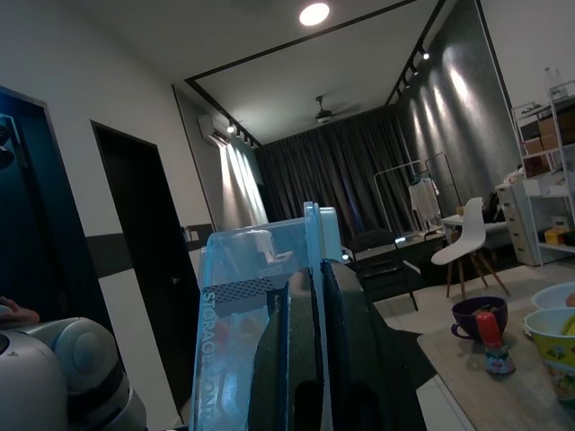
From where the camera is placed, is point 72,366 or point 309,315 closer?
point 309,315

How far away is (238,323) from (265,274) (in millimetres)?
22

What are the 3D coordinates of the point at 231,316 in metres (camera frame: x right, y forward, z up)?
(-0.021, 0.142, -0.042)

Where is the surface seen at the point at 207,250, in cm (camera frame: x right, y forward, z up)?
(-3.5, 16.1, -1.8)

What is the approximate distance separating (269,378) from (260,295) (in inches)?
2.94

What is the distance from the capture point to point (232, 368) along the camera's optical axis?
5.12 inches

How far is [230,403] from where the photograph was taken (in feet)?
0.403

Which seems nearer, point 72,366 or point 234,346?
point 234,346

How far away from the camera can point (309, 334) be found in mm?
75

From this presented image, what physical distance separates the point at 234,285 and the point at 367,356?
0.088m

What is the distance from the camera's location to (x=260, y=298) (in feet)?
0.469

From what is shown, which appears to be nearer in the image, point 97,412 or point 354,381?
point 354,381

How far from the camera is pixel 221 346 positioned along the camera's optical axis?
0.136 metres

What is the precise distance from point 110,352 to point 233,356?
248mm

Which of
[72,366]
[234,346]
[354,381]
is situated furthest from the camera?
[72,366]

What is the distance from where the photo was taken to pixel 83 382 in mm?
289

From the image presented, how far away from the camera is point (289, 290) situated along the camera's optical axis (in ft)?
0.289

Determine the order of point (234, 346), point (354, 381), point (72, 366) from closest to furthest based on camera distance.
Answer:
point (354, 381)
point (234, 346)
point (72, 366)

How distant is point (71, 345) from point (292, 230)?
0.237 m

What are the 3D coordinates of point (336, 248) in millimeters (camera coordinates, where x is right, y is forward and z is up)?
(19, 133, -14)

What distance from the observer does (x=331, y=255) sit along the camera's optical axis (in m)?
0.129

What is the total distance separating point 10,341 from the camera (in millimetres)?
250
